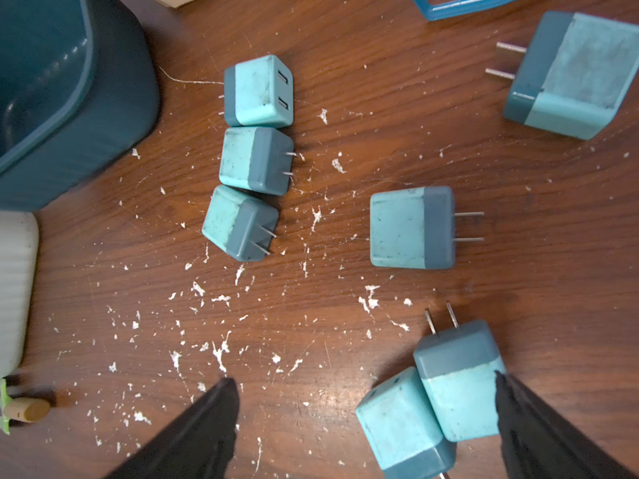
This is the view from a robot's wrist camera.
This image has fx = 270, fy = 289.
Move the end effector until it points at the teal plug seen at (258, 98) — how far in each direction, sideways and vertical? Depth aside, aligning with the teal plug seen at (258, 98) needs a move of 7.0 cm left and 8.7 cm up.
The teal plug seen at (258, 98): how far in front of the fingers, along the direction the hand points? The axial distance from the jaws to the teal plug seen at (258, 98) is 14.9 cm.
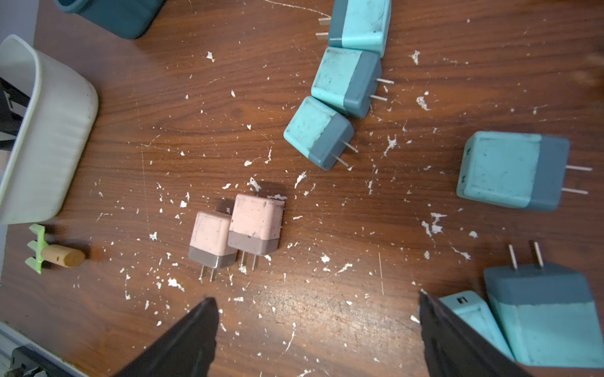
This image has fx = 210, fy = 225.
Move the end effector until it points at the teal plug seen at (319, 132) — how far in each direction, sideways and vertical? Depth aside, aligning with the teal plug seen at (319, 132) needs a move of 0.7 cm right and 5.0 cm up.
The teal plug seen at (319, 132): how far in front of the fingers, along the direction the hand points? The axial distance from the jaws to the teal plug seen at (319, 132) is 10.8 cm.
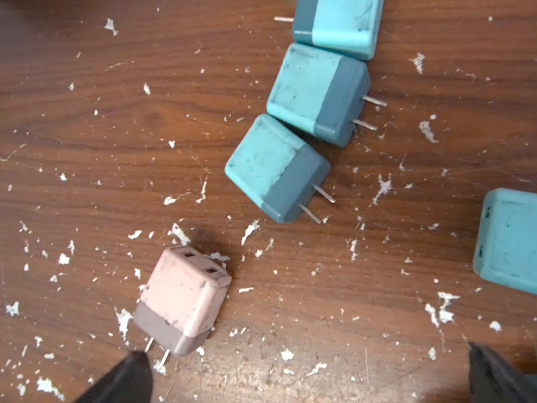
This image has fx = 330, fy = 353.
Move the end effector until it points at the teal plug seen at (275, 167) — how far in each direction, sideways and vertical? Depth aside, aligning with the teal plug seen at (275, 167) needs a move of 1.2 cm left and 1.5 cm up.
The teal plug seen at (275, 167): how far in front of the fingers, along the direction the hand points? The axial distance from the jaws to the teal plug seen at (275, 167) is 10.1 cm.
